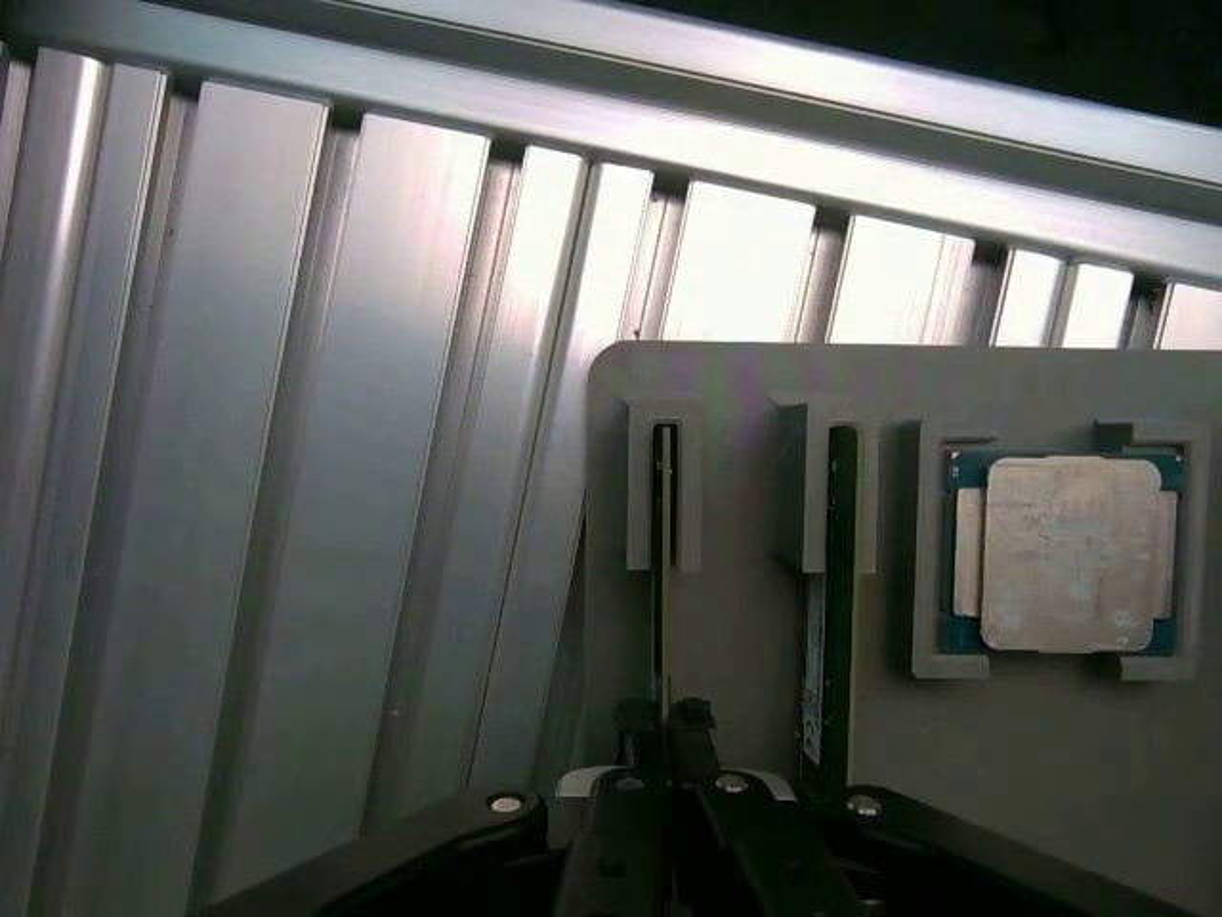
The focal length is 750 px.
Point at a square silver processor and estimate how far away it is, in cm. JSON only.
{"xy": [1075, 568], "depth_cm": 16.3}
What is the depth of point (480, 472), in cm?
18.3
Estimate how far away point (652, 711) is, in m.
0.143
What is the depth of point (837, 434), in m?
0.152
